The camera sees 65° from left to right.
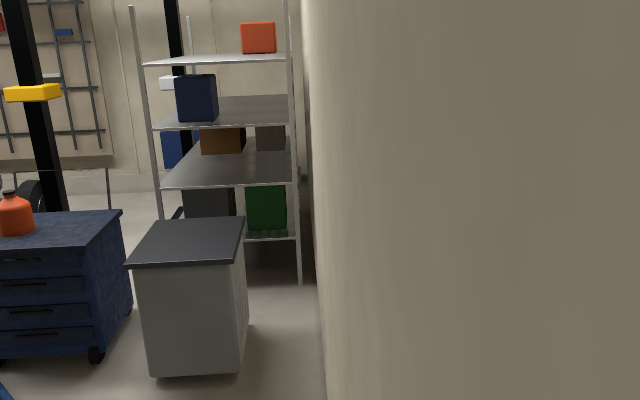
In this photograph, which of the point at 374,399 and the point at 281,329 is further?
the point at 281,329

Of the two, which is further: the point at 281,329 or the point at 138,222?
the point at 138,222

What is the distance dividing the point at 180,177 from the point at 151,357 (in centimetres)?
176.5

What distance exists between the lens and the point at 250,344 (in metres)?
3.688

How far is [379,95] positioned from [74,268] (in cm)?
327.7

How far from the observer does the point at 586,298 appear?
0.168m

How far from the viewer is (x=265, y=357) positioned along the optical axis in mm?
3532

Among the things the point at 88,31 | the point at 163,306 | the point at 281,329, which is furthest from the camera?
the point at 88,31

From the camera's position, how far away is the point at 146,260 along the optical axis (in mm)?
3017

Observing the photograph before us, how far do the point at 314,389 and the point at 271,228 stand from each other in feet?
5.529

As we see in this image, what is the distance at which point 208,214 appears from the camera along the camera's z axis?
4.459m

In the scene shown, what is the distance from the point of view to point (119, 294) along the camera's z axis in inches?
151.69

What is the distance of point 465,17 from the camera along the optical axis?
0.273m

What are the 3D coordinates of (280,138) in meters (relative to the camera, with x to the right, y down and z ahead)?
(-0.411, -0.641, 5.238)

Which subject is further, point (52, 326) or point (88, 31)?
point (88, 31)

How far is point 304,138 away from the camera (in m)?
7.575

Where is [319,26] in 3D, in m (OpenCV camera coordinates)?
(-0.002, -0.634, 1.838)

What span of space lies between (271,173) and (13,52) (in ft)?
9.750

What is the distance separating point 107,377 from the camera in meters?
3.385

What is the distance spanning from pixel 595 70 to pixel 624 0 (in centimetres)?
2.2

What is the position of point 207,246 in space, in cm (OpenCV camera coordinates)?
(-71.3, 29.5, 318.7)

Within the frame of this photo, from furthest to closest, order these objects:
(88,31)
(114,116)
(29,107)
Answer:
(114,116) > (88,31) > (29,107)

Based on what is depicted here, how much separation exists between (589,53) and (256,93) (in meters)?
7.403
